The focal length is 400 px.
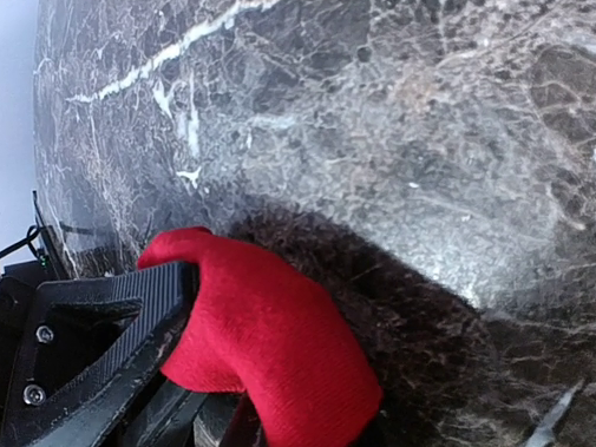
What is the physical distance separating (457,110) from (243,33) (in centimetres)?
6.6

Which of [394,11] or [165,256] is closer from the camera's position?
[394,11]

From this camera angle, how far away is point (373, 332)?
8.5 cm

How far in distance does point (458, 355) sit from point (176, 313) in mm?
60

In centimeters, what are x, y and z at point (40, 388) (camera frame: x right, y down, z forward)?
(-7.5, 4.8, 9.5)

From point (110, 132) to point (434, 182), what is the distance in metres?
0.183

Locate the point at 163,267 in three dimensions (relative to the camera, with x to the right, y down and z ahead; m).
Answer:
(-0.033, 0.011, 0.095)

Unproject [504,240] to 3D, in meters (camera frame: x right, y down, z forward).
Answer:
(0.034, 0.003, 0.061)

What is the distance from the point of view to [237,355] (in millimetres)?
74

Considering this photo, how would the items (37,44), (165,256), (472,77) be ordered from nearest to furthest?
(472,77) → (165,256) → (37,44)

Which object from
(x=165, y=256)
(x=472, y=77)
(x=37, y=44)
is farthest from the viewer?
(x=37, y=44)

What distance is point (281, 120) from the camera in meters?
0.096

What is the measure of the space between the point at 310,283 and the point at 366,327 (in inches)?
0.65

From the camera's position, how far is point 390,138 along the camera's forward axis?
75 mm

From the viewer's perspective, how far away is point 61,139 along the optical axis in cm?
30.7

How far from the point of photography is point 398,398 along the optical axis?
83 millimetres

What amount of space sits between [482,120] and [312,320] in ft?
0.153

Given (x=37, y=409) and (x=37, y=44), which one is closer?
(x=37, y=409)

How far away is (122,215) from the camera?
0.199 meters

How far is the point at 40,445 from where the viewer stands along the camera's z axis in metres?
0.080

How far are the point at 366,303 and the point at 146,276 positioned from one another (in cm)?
5.4

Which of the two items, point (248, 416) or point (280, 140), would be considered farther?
point (280, 140)

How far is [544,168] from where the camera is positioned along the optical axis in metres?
0.054
